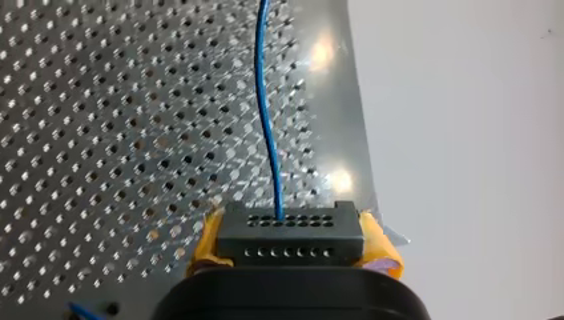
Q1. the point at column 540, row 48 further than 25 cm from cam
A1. Yes.

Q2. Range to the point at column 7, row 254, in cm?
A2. 33.2 cm.

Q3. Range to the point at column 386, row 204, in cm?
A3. 40.6 cm.

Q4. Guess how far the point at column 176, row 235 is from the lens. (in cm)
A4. 35.7 cm.

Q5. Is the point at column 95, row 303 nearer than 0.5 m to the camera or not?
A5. Yes.

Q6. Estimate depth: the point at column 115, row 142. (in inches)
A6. 13.7 in.

